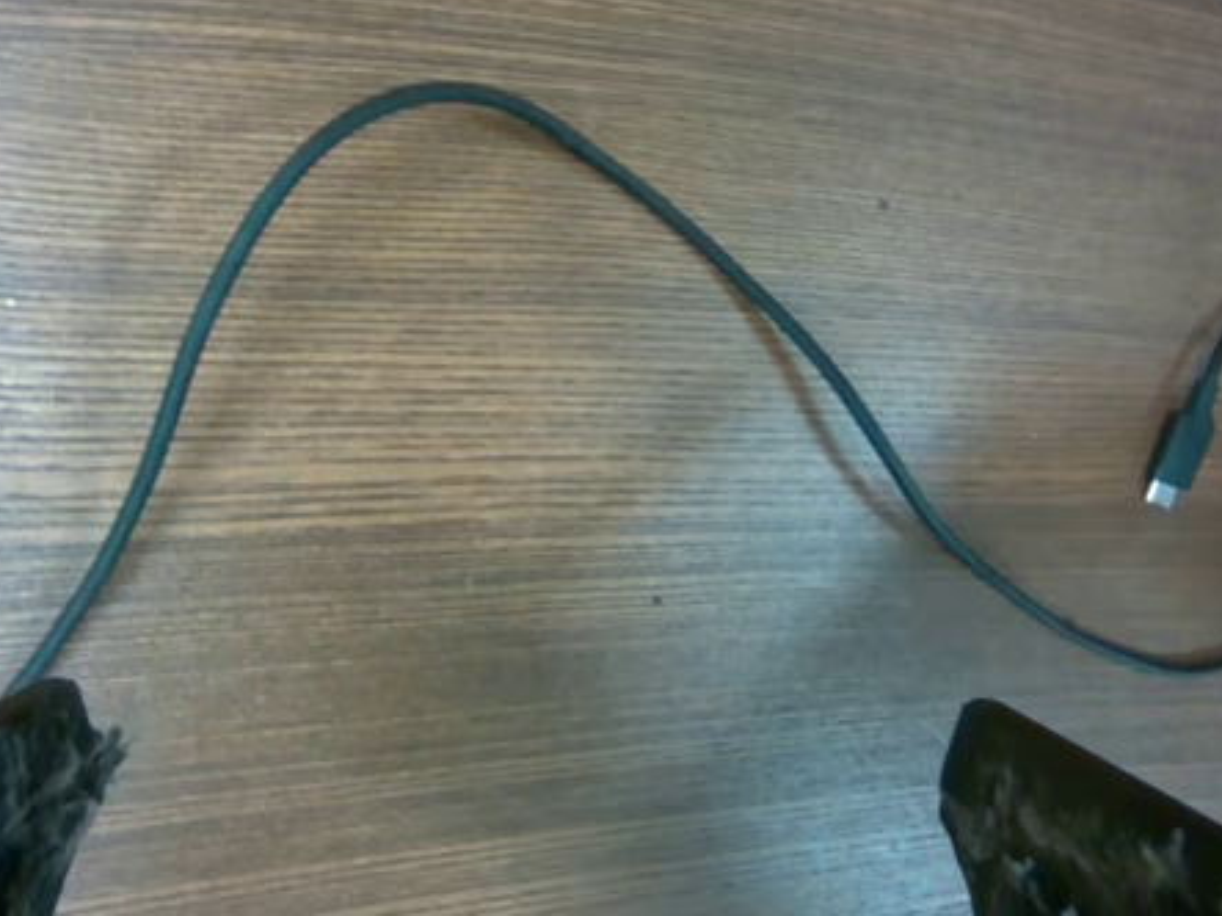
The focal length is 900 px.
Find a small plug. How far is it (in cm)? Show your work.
Pixel: (1187, 434)
Opposite edges: (1158, 503), (1209, 384)
Size in the image = √((1209 − 1158)² + (503 − 384)²) = 129 px
Real size ≈ 4.1 cm
Depth = focal length × real size / size in the image = 900 × 4.1 / 129 = 28.6 cm
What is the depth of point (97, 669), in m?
0.192
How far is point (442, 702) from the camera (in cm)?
21.5
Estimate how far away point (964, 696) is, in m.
0.261
